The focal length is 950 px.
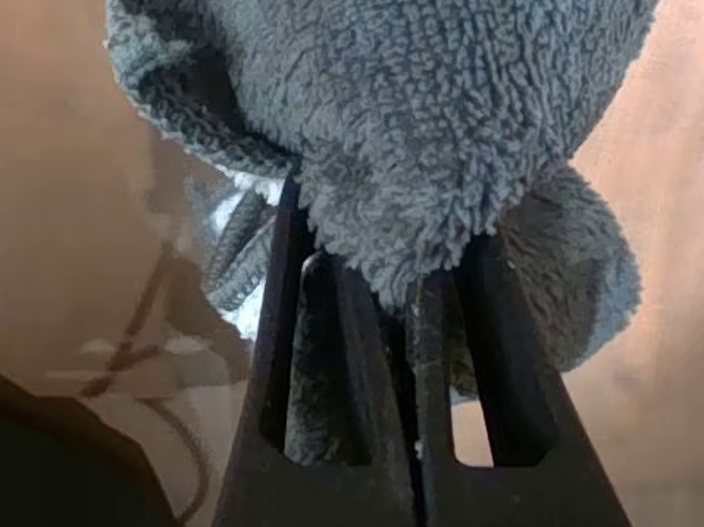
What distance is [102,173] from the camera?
1.592ft

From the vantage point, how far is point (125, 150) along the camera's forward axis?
0.478 metres

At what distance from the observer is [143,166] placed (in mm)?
484

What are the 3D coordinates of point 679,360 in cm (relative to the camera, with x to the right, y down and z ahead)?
(18.6, 5.4, 55.9)

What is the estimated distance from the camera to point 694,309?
21.23 inches

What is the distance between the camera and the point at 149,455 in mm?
591

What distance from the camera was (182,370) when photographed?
55.8 centimetres

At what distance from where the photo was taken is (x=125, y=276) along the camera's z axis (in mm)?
521

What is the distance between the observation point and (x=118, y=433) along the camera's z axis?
0.580 metres

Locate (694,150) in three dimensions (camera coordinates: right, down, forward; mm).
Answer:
(171, -59, 485)

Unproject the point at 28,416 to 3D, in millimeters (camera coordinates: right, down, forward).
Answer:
(-191, 88, 554)

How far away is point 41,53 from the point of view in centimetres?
44.8
